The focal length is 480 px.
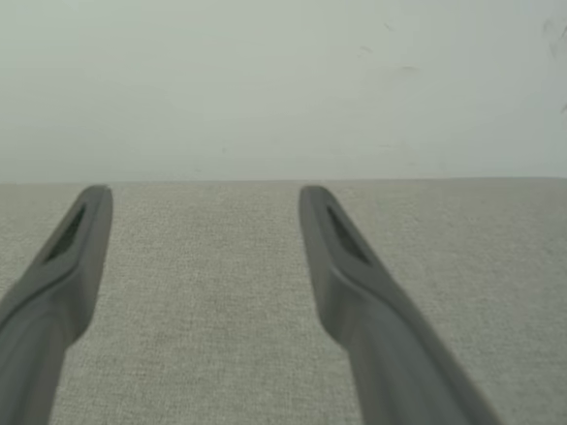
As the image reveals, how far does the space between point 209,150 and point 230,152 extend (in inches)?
1.11

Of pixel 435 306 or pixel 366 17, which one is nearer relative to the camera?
pixel 435 306

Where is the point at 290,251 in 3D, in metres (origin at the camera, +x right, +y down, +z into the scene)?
(0.004, 0.028, 0.366)

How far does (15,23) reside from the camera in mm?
546

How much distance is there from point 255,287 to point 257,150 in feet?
1.131

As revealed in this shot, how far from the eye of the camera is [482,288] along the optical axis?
1.114ft

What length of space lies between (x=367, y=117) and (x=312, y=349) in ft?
1.330

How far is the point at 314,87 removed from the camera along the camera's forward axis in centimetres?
60.4

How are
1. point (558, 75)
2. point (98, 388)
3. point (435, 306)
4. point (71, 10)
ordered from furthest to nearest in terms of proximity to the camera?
point (558, 75)
point (71, 10)
point (435, 306)
point (98, 388)

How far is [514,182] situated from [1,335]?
19.78 inches

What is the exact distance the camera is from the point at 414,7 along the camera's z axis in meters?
0.560

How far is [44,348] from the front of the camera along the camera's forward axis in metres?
0.071

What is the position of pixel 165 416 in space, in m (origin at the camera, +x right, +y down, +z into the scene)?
(-0.060, 0.104, 0.243)

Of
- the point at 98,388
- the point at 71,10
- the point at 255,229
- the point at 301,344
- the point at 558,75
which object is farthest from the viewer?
the point at 558,75

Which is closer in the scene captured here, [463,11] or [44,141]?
[463,11]

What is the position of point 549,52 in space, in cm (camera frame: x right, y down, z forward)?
(30.7, -18.8, 59.0)

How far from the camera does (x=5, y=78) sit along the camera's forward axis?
0.582 metres

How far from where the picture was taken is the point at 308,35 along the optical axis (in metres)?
0.571

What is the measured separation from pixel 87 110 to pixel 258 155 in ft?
0.797

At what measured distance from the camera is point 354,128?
2.079 feet

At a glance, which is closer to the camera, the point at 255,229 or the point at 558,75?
the point at 255,229

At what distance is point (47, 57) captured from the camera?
570 mm

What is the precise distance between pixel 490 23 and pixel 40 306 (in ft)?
2.021
